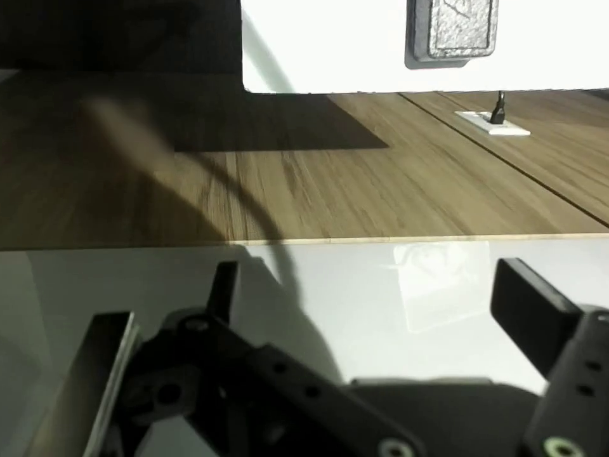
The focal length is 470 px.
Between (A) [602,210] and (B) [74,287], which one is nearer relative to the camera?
(B) [74,287]

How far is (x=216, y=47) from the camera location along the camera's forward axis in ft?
3.812

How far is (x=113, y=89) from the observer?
102.4 cm

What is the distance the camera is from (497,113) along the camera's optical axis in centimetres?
90.2

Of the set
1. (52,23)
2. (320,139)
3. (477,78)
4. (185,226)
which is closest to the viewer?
(477,78)

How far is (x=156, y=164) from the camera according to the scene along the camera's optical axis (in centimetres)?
65.4

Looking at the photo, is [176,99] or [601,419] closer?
[601,419]

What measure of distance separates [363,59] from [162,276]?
264 mm

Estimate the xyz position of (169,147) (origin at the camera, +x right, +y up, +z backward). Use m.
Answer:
(-0.211, 0.126, -0.719)

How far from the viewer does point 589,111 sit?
104.4cm

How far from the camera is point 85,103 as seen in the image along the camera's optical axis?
92.1cm

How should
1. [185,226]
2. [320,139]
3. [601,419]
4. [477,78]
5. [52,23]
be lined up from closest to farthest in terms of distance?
[601,419] < [477,78] < [185,226] < [320,139] < [52,23]

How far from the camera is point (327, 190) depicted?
2.001 ft

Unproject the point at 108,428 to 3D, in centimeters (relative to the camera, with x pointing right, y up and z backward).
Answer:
(-3.5, -3.5, -8.1)

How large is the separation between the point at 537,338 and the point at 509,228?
17.05 inches

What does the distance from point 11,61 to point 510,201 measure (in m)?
1.168

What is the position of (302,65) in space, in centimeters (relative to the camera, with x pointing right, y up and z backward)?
(-0.1, 11.9, -34.0)

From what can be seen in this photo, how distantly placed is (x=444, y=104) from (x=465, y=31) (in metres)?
0.748

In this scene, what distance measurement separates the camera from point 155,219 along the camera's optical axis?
519mm

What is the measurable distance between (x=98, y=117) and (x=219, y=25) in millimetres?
453

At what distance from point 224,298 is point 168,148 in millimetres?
636

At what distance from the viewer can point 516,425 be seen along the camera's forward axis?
0.280 feet
